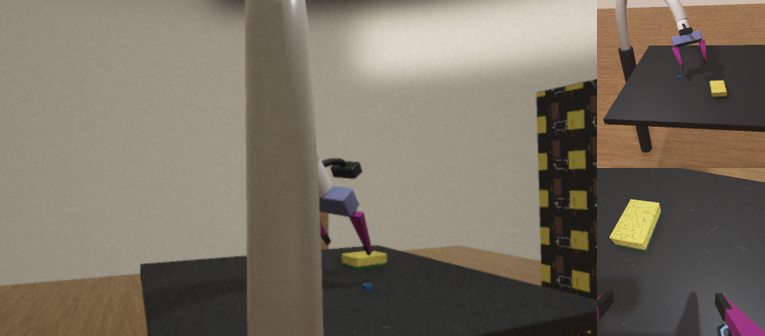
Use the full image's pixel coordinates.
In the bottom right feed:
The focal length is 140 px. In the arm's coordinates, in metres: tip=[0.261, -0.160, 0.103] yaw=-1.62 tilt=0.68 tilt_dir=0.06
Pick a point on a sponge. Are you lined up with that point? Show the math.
Sponge: pixel (637, 225)
Spot straight below the gripper: (671, 305)
Offset right in the image ≈ -0.059 m
Offset up in the image ≈ 0.122 m
Image right, in the arm's axes = (cos(yaw), sin(yaw)) = (cos(-1.62), sin(-1.62)) = (-0.049, -0.999)
Image up, in the arm's axes = (-sin(yaw), cos(yaw)) = (0.999, -0.049)
Move = offset right × image right + offset up × image up = -0.059 × (-0.049, -0.999) + 0.122 × (0.999, -0.049) = (0.125, 0.053) m
Goal = tip + move = (0.261, -0.160) + (0.125, 0.053) = (0.386, -0.107) m
Length of the move = √(0.125² + 0.053²) = 0.136 m
Lined up (within 0.02 m)? 0.136 ≥ 0.02, so no
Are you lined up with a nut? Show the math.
Nut: pixel (722, 335)
Spot straight below the gripper: (671, 305)
Offset right in the image ≈ 0.065 m
Offset up in the image ≈ -0.034 m
Image right, in the arm's axes = (cos(yaw), sin(yaw)) = (cos(-1.62), sin(-1.62)) = (-0.049, -0.999)
Image up, in the arm's axes = (-sin(yaw), cos(yaw)) = (0.999, -0.049)
Move = offset right × image right + offset up × image up = 0.065 × (-0.049, -0.999) + (-0.034) × (0.999, -0.049) = (-0.037, -0.063) m
Goal = tip + move = (0.261, -0.160) + (-0.037, -0.063) = (0.224, -0.223) m
Length of the move = √((-0.037)² + (-0.063)²) = 0.073 m
Lined up (within 0.02 m)? 0.073 ≥ 0.02, so no
